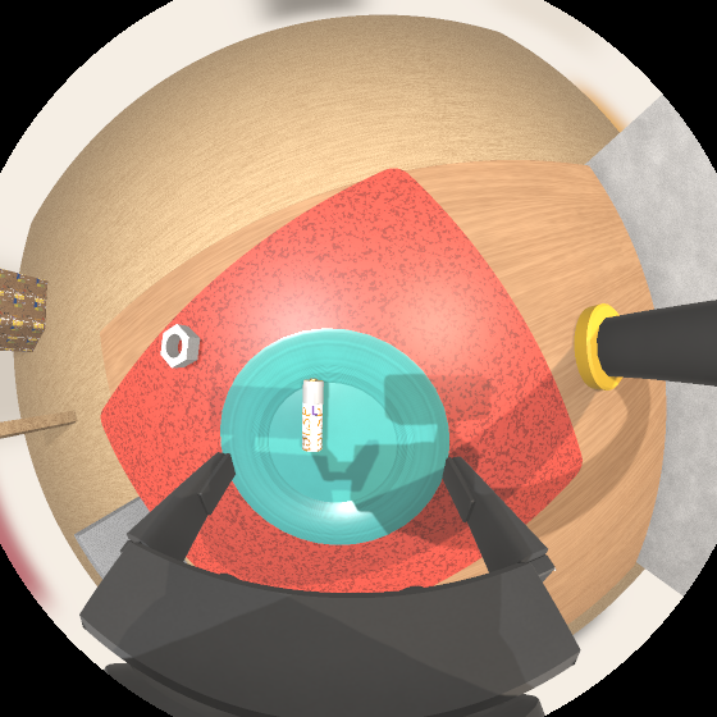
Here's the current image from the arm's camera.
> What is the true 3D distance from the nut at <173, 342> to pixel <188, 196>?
approximately 139.2 cm
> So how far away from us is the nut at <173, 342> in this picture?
approximately 17.9 cm
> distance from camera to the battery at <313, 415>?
approximately 16.4 cm
